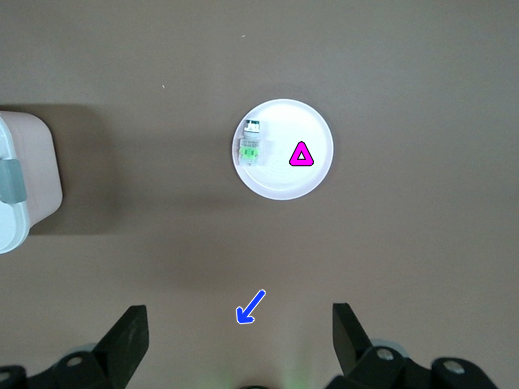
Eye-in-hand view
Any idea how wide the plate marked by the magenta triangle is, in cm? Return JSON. {"result_cm": 18.7}
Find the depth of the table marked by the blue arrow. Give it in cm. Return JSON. {"result_cm": 69.1}
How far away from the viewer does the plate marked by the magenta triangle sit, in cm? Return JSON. {"result_cm": 59.2}
